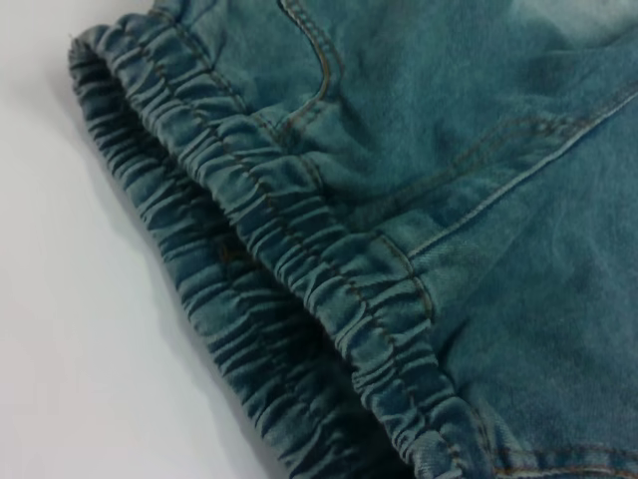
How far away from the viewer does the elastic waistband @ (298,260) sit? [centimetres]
21.2 centimetres
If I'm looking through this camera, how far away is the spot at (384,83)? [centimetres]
28.0 centimetres
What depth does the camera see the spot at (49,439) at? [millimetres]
182 millimetres
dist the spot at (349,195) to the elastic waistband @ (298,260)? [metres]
0.044 metres
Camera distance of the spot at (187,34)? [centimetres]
25.6 centimetres
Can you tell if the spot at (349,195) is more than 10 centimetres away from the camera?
yes
